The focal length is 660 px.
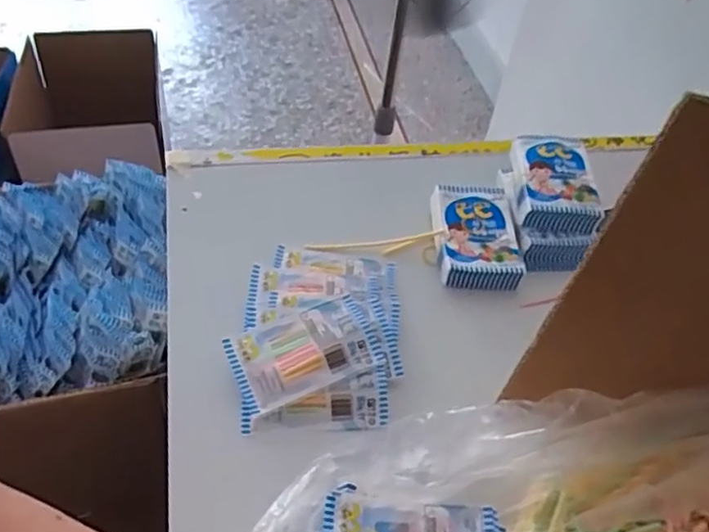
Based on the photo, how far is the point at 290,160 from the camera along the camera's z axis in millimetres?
681

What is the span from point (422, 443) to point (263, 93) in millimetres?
1739

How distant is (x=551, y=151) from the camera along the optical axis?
63.2 cm

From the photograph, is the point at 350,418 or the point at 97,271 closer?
the point at 350,418

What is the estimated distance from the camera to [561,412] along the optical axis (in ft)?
1.283

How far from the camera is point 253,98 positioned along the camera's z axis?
1.995 metres

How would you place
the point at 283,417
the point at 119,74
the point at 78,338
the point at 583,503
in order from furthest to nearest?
the point at 119,74 > the point at 78,338 > the point at 283,417 > the point at 583,503

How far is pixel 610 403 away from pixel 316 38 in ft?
7.128

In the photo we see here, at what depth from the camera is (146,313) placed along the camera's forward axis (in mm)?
603

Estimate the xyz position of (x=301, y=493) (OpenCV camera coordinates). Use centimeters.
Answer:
(-3.4, 14.6, 41.8)

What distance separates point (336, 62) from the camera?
2083mm

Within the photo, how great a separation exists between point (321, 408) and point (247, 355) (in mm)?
65

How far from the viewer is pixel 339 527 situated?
1.300 feet

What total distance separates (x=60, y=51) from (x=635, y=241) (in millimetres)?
1147

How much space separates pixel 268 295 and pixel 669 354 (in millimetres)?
291

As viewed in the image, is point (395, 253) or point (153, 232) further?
point (153, 232)

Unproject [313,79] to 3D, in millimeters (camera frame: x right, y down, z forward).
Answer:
(-128, -588, 2077)

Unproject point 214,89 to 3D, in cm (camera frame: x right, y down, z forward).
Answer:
(-43.4, -54.5, 202.7)

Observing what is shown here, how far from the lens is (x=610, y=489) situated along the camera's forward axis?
405mm

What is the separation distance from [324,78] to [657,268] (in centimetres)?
185.9

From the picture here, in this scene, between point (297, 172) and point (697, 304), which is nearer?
point (697, 304)

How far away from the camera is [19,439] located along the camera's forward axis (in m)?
0.547

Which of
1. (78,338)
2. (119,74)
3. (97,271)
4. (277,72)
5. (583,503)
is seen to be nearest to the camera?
(583,503)
